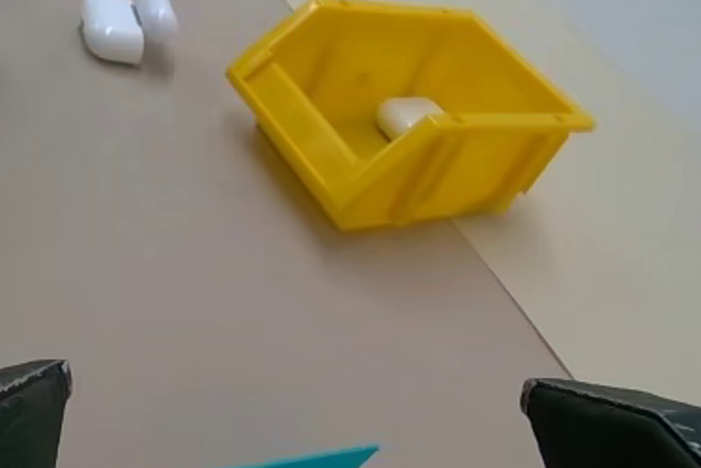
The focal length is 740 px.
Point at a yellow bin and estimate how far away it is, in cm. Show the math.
Location: (361, 53)
Edge pixels: (307, 4), (501, 211)
Apparent size = √((501 − 307)² + (211 − 4)²) = 284 px
Actual size ≈ 16.8 cm
Distance from the camera = focal length × actual size ÷ apparent size = 740 × 16.8 ÷ 284 = 43.8 cm
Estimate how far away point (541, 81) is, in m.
0.427
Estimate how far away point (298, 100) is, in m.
0.371
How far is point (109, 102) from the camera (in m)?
0.387
